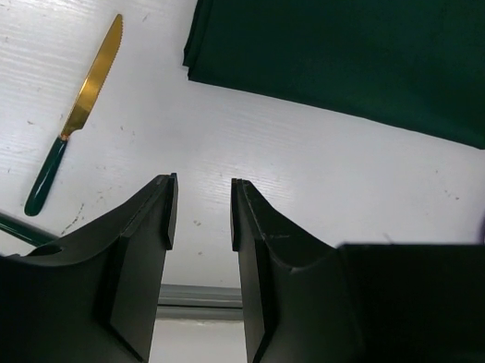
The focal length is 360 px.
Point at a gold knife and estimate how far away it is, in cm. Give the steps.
Pixel: (110, 46)
Endpoints: (29, 215), (122, 23)
Size in pixels = sqrt((122 - 29)^2 + (215 - 23)^2) = 213 px
Real size ≈ 19.1 cm
Distance = focal length * real size / size in pixels = 360 * 19.1 / 213 = 32.3 cm
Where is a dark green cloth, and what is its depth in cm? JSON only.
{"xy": [375, 20], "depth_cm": 34.0}
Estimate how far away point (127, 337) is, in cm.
8.5
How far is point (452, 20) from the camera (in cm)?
36.4
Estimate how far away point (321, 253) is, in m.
0.073
